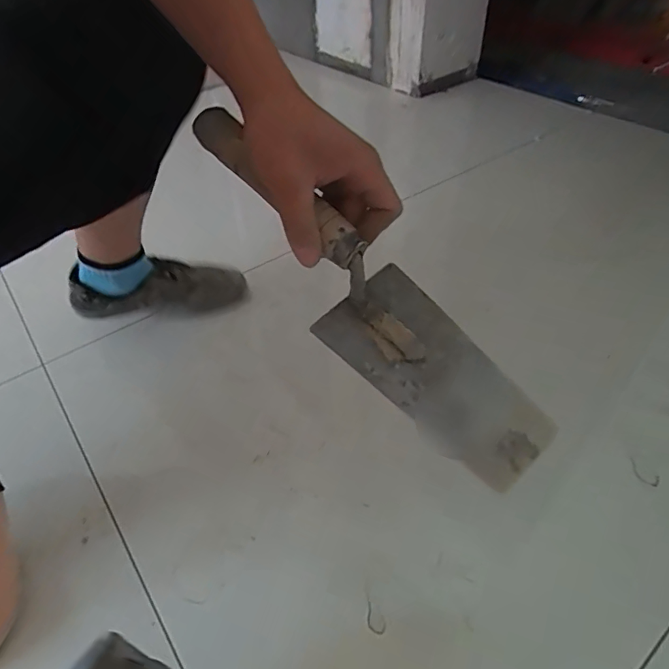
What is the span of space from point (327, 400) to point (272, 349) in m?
0.133

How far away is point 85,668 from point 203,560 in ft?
0.568

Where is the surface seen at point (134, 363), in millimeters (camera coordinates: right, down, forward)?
(-300, 44, 713)

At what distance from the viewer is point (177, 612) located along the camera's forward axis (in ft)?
1.541

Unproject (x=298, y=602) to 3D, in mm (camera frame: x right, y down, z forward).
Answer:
(-37, 279, 495)

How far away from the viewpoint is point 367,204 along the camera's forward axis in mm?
319

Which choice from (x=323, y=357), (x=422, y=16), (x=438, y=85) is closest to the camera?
(x=323, y=357)

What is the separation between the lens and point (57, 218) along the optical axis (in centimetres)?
43.2

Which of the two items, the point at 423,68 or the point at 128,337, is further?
the point at 423,68

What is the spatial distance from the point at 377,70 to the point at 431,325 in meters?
1.164

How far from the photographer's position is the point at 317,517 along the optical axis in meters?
0.536

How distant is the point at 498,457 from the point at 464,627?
256 mm

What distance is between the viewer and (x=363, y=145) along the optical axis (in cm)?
30.5

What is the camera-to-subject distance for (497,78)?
4.014 feet

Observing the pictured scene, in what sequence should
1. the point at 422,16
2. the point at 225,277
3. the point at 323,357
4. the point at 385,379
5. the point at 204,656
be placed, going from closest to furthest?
1. the point at 385,379
2. the point at 204,656
3. the point at 323,357
4. the point at 225,277
5. the point at 422,16

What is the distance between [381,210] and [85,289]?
521 millimetres

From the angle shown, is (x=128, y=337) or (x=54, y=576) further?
(x=128, y=337)

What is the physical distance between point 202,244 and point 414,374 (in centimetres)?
68.4

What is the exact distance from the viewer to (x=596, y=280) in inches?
32.36

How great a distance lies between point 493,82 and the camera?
1.212 metres

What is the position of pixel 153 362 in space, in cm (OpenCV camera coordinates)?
(-27.2, 4.3, 71.3)

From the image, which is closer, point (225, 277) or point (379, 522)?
point (379, 522)

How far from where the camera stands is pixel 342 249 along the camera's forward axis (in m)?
0.306
